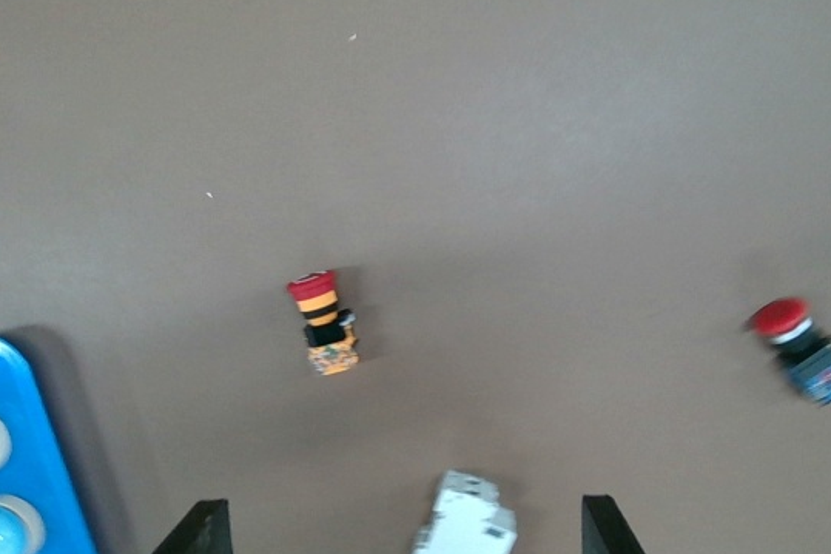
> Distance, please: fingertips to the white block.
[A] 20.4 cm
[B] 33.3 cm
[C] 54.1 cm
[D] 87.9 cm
B
